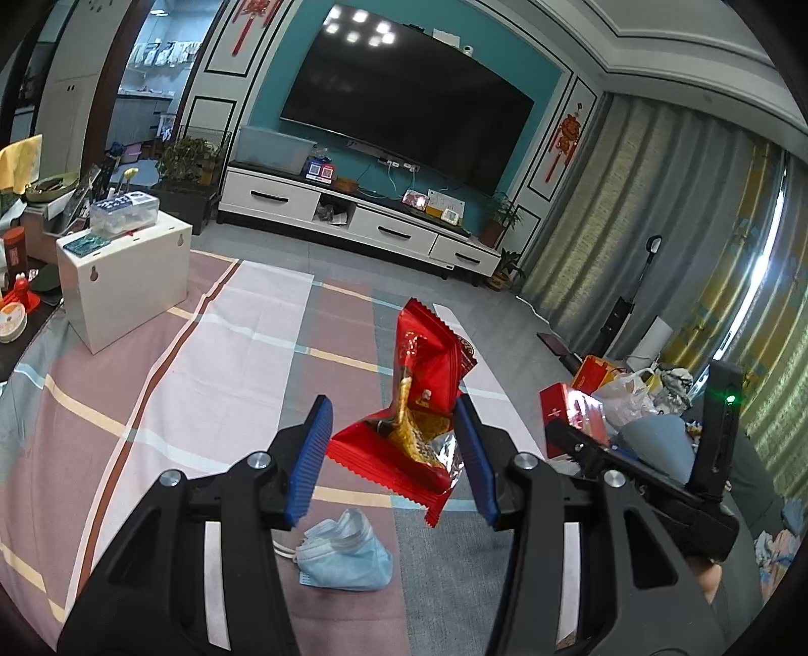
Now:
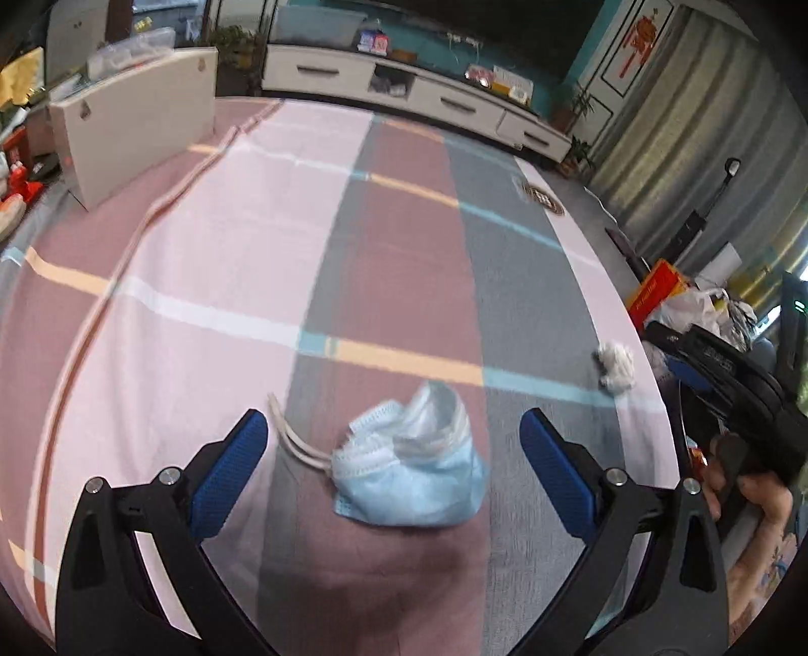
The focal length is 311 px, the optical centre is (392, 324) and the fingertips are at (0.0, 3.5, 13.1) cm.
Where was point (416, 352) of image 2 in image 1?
[343, 489]
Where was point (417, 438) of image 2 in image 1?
[344, 538]
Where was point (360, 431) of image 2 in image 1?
[311, 536]
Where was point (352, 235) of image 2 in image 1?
[298, 405]
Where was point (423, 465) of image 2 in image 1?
[348, 553]
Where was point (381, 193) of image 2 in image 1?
[318, 365]
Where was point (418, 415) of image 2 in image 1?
[344, 527]
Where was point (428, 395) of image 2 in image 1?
[349, 515]
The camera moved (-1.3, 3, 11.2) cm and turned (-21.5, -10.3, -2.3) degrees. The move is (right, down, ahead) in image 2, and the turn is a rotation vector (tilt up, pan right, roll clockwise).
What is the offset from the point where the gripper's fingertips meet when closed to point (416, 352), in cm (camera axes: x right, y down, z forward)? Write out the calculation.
Same point in image 1: (343, 489)
Lens distortion: too large to triangulate
Depth by eye ≈ 19.3 cm
Right of the camera = (x − centre x) × depth ÷ focal length = (416 − 392) × 19.3 ÷ 311 = 1.5 cm
Down from the camera = (y − centre y) × depth ÷ focal length = (352 − 324) × 19.3 ÷ 311 = 1.7 cm
From the fingertips = (right, down, depth) − fingertips = (1.5, 1.7, 19.3) − (0.0, 3.5, 13.1) = (1.5, -1.8, 6.2) cm
Between the fingers? no
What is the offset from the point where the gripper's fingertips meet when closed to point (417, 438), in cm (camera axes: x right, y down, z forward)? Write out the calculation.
Same point in image 1: (344, 538)
Lens distortion: too large to triangulate
Depth by eye ≈ 12.7 cm
Right of the camera ≈ 1.1 cm
Down from the camera ≈ 4.9 cm
From the fingertips = (right, down, depth) − fingertips = (1.1, 4.9, 12.7) − (0.0, 3.5, 13.1) = (1.1, 1.4, -0.4) cm
Between the fingers? maybe
